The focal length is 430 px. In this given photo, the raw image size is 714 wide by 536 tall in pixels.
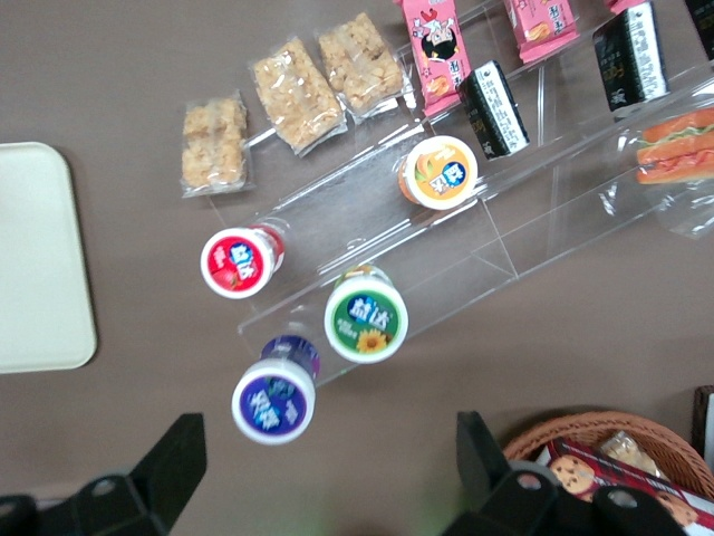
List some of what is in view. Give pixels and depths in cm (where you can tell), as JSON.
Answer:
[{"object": "clear acrylic rack", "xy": [469, 240]}, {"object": "blue-lidded canister", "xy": [273, 402], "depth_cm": 28.4}]

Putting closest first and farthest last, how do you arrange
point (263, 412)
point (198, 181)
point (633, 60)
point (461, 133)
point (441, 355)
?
point (263, 412)
point (633, 60)
point (198, 181)
point (461, 133)
point (441, 355)

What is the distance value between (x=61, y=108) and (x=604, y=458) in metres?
0.73

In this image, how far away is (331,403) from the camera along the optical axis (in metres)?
0.53

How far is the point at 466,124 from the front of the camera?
47.0 cm

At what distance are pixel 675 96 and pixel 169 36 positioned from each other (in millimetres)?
495

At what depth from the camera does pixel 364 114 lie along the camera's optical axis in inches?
17.50

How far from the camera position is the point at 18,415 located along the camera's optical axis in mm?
534

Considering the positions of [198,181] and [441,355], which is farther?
[441,355]

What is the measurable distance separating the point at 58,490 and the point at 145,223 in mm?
369

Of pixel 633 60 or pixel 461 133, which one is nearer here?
pixel 633 60

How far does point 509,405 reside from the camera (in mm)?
535

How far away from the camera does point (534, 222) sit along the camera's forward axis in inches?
19.68

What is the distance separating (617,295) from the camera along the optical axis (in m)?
0.51

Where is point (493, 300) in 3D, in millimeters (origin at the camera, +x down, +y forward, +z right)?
(39, 515, 158)

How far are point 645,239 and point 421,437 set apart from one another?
36.1cm

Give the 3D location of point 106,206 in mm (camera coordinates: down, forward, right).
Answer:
(-73, 496, -297)

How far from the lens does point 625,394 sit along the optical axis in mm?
534
